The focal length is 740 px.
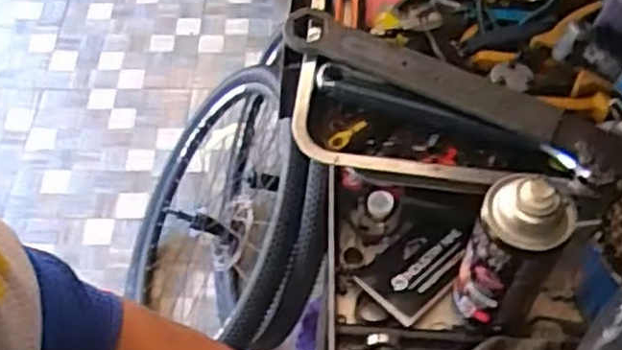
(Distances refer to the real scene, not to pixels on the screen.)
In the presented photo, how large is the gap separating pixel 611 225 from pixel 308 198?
1.974ft

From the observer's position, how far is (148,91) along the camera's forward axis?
195.6 centimetres

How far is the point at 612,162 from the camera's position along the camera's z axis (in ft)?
2.009

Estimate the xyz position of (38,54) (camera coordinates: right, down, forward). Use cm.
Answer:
(-75.2, -33.4, 204.0)

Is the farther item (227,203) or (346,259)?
(227,203)

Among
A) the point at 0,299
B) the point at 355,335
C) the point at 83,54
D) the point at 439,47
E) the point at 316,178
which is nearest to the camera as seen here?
the point at 0,299

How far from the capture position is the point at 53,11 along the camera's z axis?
2144mm

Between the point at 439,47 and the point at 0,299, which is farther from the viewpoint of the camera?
the point at 439,47

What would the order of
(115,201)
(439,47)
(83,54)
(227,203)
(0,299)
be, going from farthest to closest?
(83,54), (115,201), (227,203), (439,47), (0,299)

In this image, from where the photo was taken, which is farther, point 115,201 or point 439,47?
point 115,201

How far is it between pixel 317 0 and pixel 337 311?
11.79 inches

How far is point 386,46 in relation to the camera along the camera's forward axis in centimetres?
68.2

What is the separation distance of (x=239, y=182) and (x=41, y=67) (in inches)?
34.71

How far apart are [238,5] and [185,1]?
166 millimetres

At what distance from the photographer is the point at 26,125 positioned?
1909 millimetres

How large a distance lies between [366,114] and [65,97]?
4.795ft

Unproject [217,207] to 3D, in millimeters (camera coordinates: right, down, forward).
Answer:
(-194, 68, 1533)

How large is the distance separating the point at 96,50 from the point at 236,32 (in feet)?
1.274

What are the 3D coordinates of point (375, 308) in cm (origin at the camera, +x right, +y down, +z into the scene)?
(5.7, 11.7, 64.9)

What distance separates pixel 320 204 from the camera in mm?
1127

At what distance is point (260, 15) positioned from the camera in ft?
6.865

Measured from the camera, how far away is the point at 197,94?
1.944 meters

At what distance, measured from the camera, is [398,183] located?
694 mm
